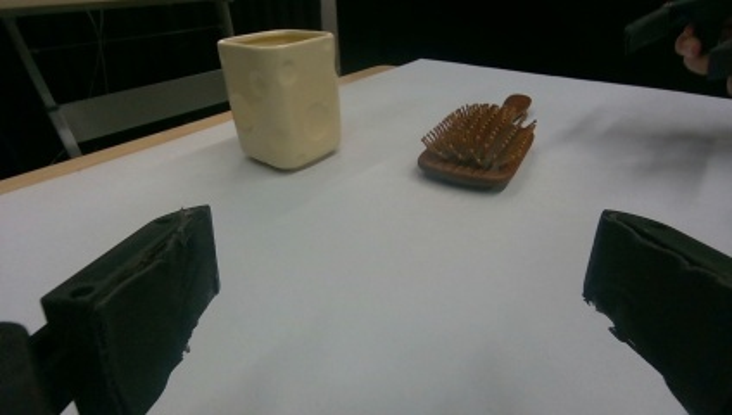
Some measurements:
> The cup at pixel (278, 63) is how far from the hairbrush at pixel (479, 142), in centimetres? Just the number.
17.6
> I need the width of the cup at pixel (278, 63). Use centimetres. Just the number.
9.7
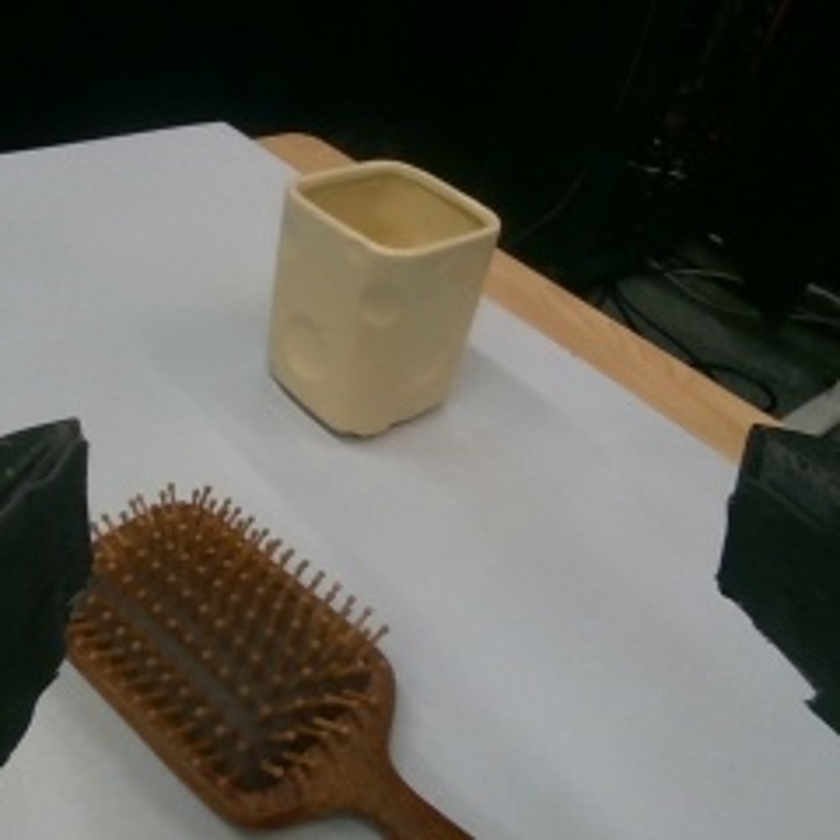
> The hairbrush at pixel (232, 659) is how far from the cream square cup at pixel (351, 351), in centimetres? Just the number.
15.1
> I need the width of the cream square cup at pixel (351, 351). Use centimetres. Just the number.
9.6
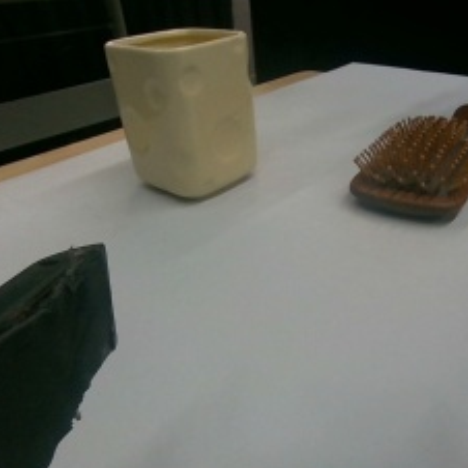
> The hairbrush at pixel (421, 164) is how far from the cup at pixel (177, 67), in centimetres? Just the number.
17.6
